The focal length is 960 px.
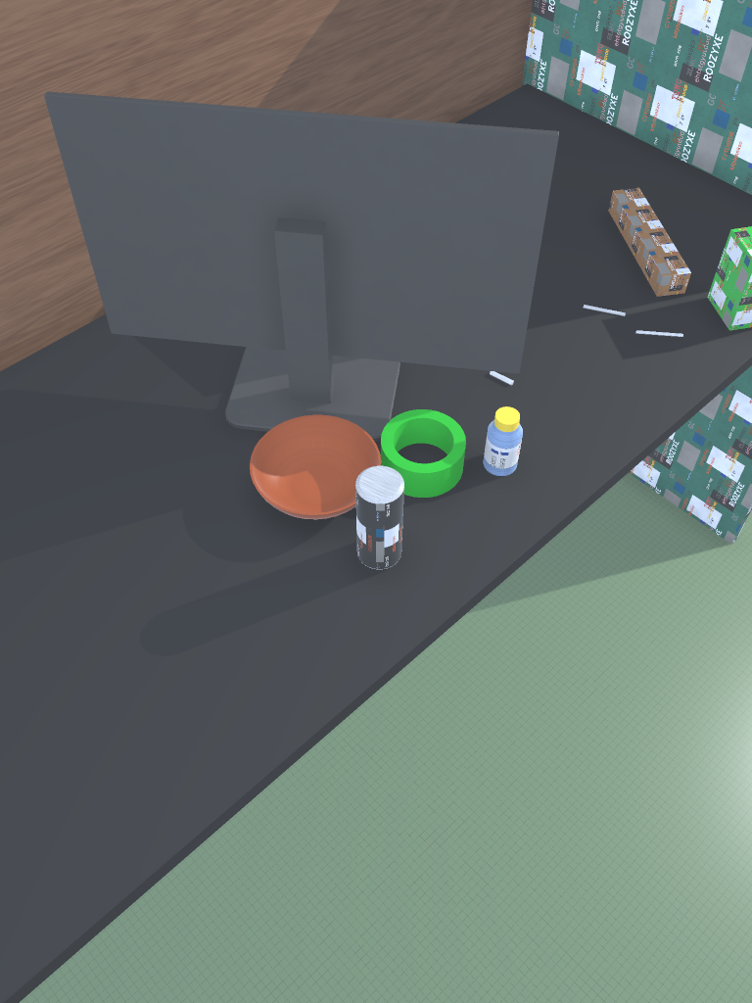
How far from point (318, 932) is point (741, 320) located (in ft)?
3.880

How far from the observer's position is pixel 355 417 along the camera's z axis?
4.180 ft

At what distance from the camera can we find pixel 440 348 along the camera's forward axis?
4.005ft

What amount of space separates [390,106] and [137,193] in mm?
665

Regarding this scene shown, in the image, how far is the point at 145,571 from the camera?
44.67 inches

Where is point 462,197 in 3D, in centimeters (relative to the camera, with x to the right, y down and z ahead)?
(9.4, -33.0, 104.5)

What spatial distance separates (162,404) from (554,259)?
646 mm

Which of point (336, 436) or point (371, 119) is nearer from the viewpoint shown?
point (371, 119)

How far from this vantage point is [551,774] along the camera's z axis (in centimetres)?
178.3

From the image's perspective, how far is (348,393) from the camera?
4.271ft

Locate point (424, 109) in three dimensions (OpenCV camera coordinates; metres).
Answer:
(0.084, -0.682, 1.676)

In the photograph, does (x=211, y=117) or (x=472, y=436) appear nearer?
(x=211, y=117)

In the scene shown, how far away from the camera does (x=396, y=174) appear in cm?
103.5

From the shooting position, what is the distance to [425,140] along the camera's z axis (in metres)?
0.998

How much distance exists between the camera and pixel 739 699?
187.7 cm

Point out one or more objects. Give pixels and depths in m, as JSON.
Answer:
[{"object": "box", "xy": [649, 242], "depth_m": 1.458}, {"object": "monitor", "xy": [309, 242], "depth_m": 1.087}]

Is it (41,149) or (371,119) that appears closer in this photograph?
(371,119)

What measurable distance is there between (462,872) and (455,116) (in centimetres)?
134.4
